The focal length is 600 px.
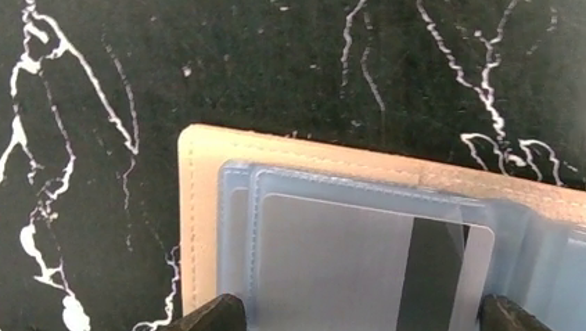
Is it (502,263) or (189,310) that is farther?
(189,310)

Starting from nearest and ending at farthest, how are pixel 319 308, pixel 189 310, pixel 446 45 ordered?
pixel 446 45 < pixel 319 308 < pixel 189 310

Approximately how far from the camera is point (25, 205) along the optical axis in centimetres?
17.8

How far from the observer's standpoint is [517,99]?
12.8 centimetres

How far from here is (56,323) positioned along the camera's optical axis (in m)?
0.191

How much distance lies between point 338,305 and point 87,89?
81 mm

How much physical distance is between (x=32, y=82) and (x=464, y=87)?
107 millimetres

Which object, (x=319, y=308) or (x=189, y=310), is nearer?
(x=319, y=308)

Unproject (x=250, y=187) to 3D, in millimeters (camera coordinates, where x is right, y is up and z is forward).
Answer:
(-10, -6, 148)

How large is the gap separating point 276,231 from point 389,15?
0.185ft

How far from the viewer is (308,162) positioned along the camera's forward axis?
145 millimetres

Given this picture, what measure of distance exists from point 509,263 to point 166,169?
0.089 m

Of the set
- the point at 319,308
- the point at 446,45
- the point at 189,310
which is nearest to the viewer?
the point at 446,45

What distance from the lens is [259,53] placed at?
0.469ft

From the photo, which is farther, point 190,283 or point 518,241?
point 190,283

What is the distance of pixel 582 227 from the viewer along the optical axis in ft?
0.409

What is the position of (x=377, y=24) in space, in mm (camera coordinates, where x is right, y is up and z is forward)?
(19, 30, 133)

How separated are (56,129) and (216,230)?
0.049 m

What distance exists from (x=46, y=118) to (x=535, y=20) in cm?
12.2

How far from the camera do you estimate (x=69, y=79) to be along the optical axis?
16.1 centimetres

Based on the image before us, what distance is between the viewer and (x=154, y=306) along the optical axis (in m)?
0.177

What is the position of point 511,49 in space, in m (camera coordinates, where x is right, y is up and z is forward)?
(0.046, 0.025, 0.125)

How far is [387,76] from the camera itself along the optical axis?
135 mm
